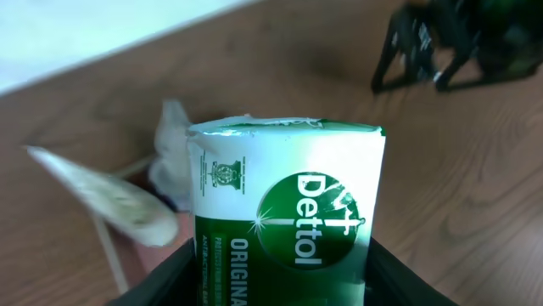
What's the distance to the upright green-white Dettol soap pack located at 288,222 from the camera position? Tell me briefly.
Approximately 7.2 cm.
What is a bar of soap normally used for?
It is normally used with water to wash the hands and body.
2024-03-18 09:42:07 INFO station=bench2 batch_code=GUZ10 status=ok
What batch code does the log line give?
GUZ10
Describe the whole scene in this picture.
A green and white branded pack is in front of the camera, with dark gripper parts along the bottom edge. Behind it is a blurry brown surface with a white tube-like item on the left and a black object at the upper right. A pale area fills the top left corner.
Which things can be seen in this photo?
A green and white Dettol pack, a white tube-like item, a small pale crumpled item, a black object and a brown wood-look surface are in view.
